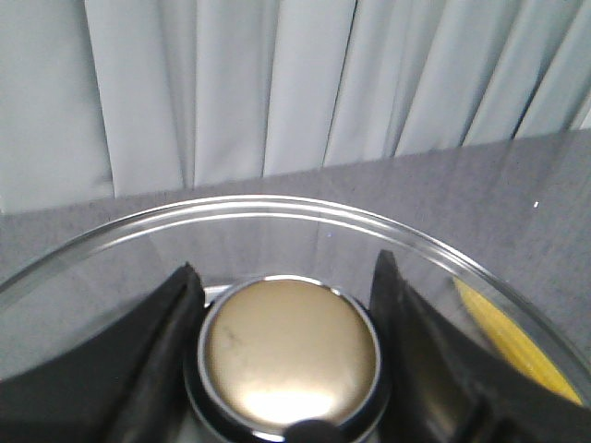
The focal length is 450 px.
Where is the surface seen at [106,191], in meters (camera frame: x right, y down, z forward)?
(-0.222, -0.011, 0.533)

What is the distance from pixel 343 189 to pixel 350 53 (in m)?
0.176

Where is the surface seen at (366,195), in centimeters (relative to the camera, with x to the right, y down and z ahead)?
(9.4, -0.8, 61.1)

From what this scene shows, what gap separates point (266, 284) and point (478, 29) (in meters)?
0.622

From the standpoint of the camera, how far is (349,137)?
0.647 meters

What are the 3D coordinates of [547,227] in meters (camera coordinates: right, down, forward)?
(0.328, 0.035, 0.598)

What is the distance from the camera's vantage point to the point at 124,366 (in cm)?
7.3

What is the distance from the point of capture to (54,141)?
0.470 m

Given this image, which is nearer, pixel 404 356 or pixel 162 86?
pixel 404 356

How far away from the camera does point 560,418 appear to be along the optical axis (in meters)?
0.063

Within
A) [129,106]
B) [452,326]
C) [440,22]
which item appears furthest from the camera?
[440,22]

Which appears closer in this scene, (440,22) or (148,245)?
(148,245)

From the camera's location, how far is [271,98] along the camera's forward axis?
0.557 meters

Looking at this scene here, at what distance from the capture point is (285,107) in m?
0.566

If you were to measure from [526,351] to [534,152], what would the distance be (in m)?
0.709

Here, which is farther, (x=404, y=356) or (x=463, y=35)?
(x=463, y=35)

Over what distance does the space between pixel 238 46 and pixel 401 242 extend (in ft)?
1.228

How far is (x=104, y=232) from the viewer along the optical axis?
0.590ft

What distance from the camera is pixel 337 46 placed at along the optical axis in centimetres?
54.3

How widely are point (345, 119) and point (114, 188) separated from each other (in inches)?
12.19

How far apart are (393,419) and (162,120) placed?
1.520 feet

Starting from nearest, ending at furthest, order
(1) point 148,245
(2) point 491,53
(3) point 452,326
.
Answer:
(3) point 452,326 → (1) point 148,245 → (2) point 491,53

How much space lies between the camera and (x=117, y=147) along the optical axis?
0.499 metres
